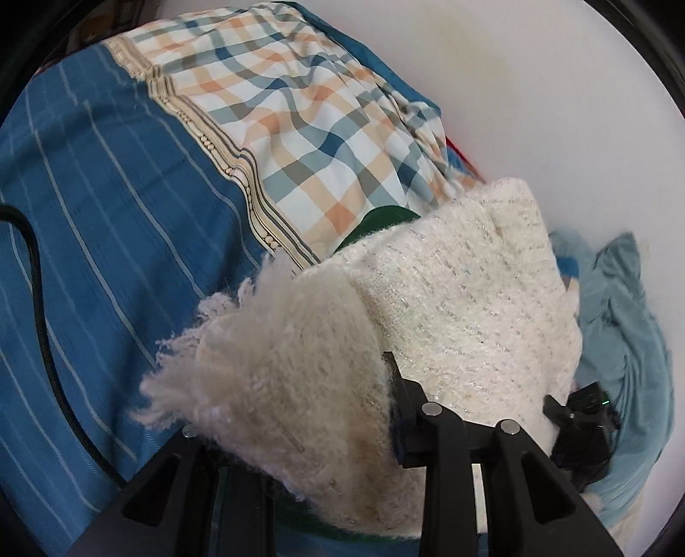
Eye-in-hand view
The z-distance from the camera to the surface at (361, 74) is 39.0 centimeters.
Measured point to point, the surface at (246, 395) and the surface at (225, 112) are 30.5 centimeters apart.
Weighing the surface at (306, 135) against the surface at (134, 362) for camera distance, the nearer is the surface at (134, 362).
